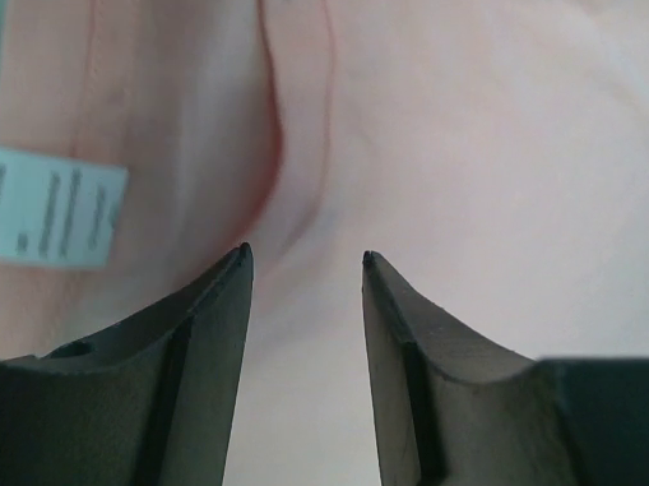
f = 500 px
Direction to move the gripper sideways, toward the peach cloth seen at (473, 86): right.
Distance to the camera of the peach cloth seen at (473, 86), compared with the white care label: farther.
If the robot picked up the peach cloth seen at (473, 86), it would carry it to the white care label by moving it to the left in the frame.
